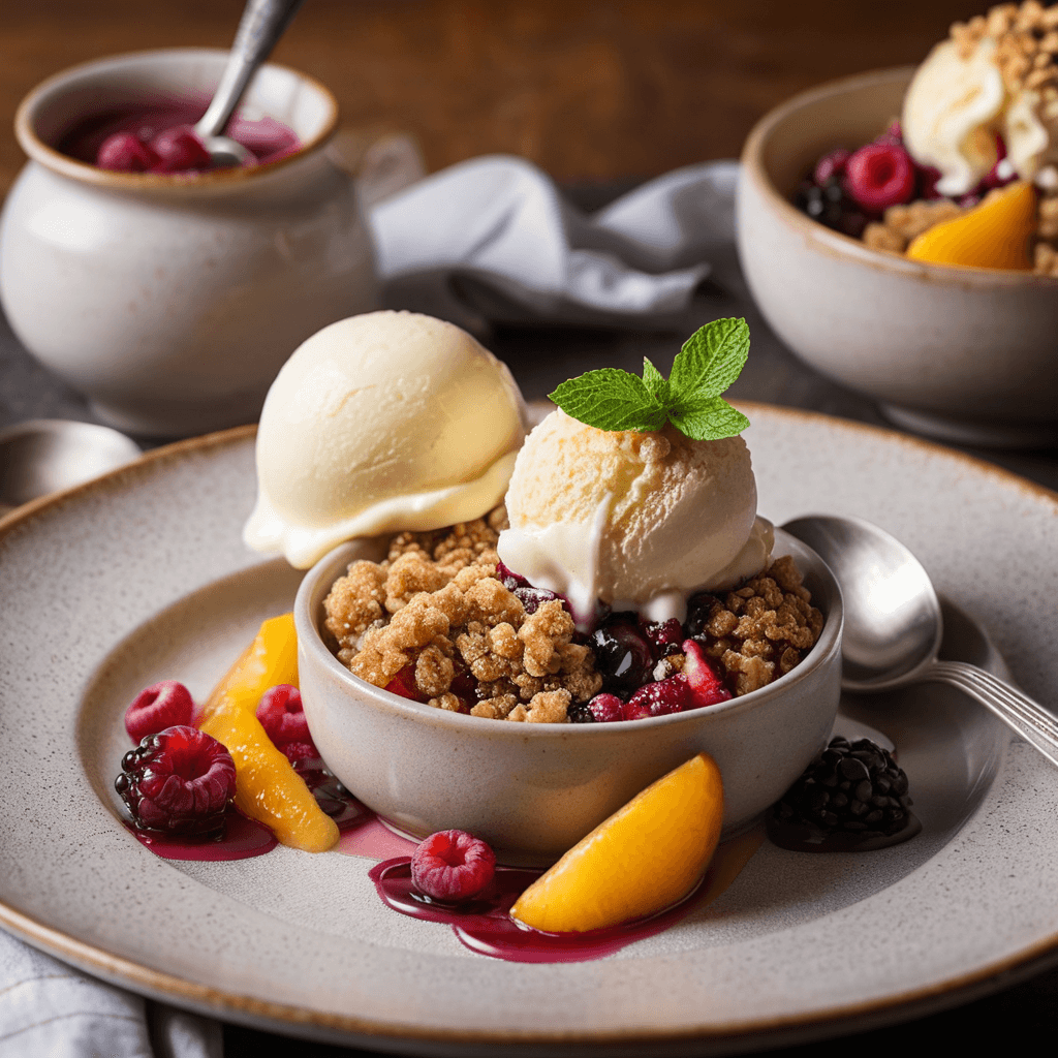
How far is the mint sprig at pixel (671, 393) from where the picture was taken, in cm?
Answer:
I'd estimate 47 cm.
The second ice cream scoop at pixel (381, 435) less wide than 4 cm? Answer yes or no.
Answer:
No.
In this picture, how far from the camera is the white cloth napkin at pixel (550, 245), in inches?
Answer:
28 in.
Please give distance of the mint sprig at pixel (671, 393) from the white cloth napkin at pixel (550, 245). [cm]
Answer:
Roughly 26 cm.
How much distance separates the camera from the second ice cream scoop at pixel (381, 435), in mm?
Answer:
Depth: 500 mm.
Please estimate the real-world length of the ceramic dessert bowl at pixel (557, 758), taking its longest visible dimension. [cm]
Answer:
I'd say 11 cm.
